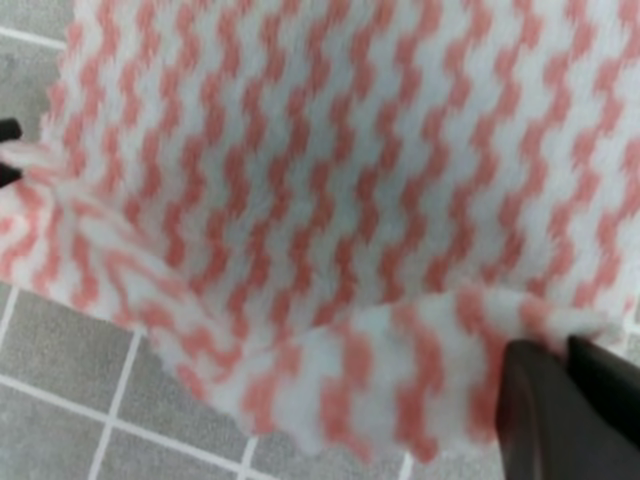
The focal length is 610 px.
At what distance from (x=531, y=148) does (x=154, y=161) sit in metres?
0.117

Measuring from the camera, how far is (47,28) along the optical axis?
21.8cm

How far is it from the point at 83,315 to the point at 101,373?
0.021 meters

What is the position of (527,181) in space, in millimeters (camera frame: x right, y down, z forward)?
(65, -23, 183)

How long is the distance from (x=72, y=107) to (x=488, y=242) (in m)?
0.144

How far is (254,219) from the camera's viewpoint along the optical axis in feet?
0.610

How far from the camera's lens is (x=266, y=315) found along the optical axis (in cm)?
18.0

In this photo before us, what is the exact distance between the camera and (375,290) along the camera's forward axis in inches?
6.92

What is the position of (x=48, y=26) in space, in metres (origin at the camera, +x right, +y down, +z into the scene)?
(-0.092, -0.082, 0.218)

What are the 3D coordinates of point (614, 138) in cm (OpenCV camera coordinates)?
(9.0, -3.5, 18.1)

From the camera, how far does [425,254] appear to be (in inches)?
6.88

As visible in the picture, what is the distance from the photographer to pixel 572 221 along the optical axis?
0.180m

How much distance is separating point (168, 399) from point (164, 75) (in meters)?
0.109

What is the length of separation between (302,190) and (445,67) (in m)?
0.058

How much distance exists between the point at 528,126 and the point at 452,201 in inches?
1.26

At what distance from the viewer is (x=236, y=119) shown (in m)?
0.198

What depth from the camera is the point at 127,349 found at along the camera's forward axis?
209mm

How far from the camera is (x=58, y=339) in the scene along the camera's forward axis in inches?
8.39
